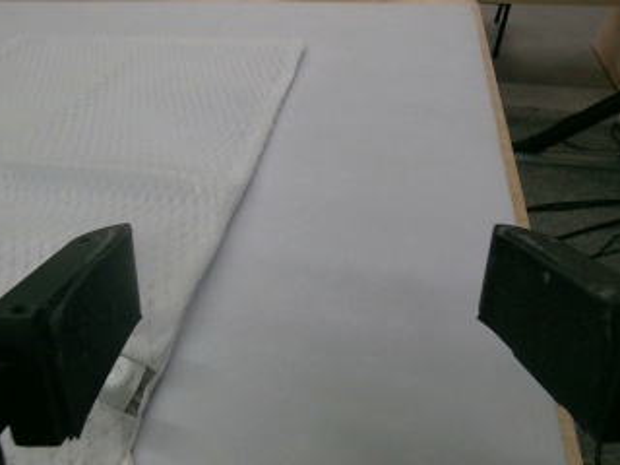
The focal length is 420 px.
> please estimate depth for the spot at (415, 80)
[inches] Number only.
11.7
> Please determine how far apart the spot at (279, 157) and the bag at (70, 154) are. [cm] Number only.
13.4
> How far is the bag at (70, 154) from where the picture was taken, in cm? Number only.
25.6
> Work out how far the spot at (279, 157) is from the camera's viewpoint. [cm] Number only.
24.2
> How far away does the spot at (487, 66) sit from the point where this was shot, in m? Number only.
0.307
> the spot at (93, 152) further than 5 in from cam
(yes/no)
yes
